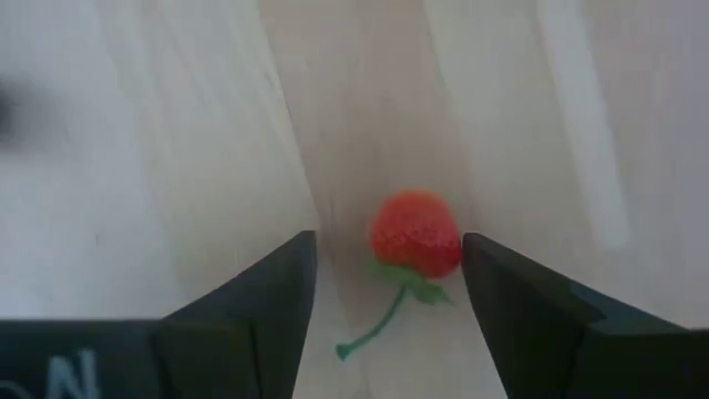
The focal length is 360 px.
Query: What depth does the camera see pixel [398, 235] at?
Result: 10.5 cm
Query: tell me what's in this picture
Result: a small red strawberry-like object with green leaves and a long green stem sits on a pale wood-look surface between two dark gripper jaws.
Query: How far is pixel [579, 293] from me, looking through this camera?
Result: 6.9 cm
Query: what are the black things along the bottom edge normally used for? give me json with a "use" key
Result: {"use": "gripping and picking up objects"}
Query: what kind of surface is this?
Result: it looks like a pale, light-brown wood surface with plank-like stripes.
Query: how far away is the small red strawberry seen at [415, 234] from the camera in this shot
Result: 10.4 cm
